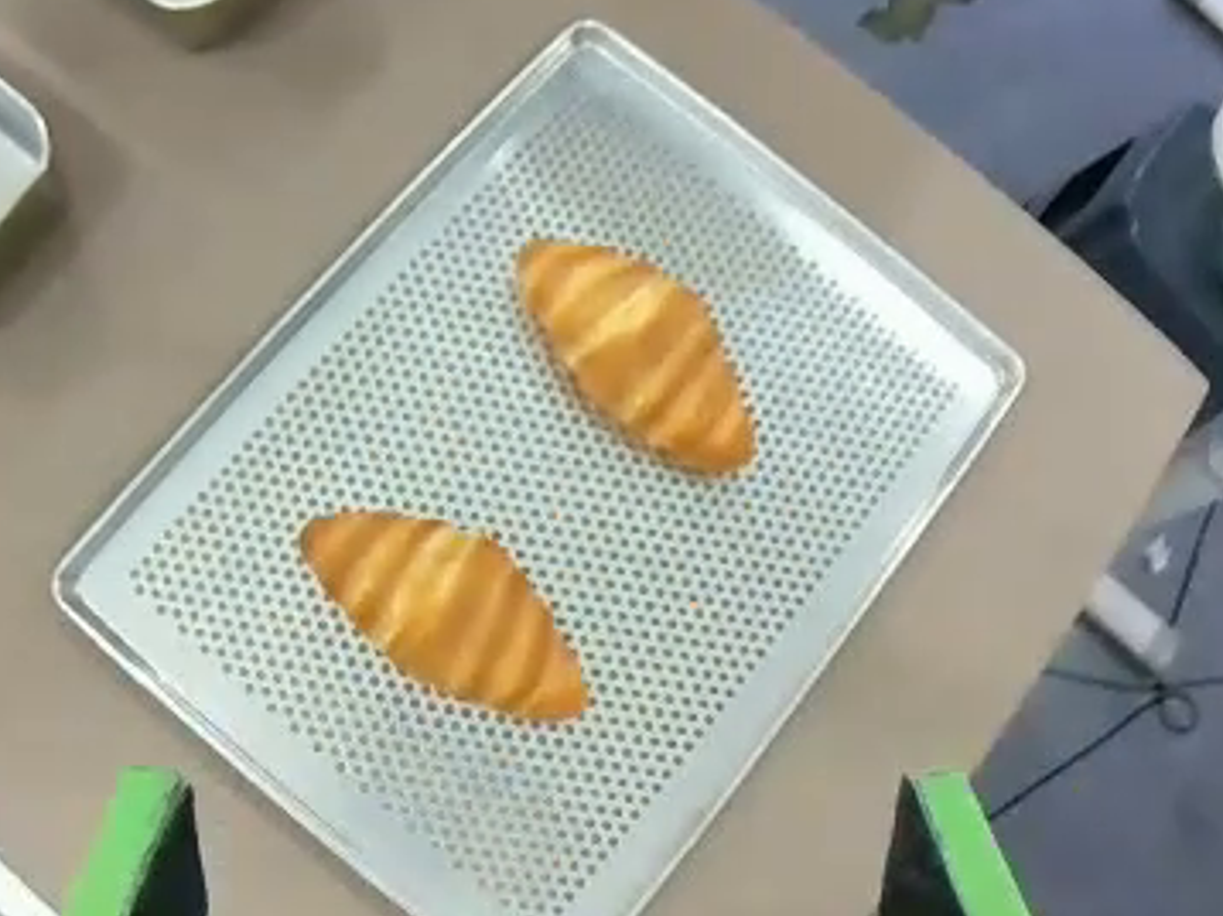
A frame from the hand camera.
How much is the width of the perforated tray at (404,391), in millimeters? 408
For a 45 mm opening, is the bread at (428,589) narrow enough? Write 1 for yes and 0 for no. 0
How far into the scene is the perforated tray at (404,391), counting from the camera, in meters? 0.594
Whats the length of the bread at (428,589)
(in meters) 0.132
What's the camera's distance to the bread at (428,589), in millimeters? 526
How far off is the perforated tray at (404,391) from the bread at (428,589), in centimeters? 11.3
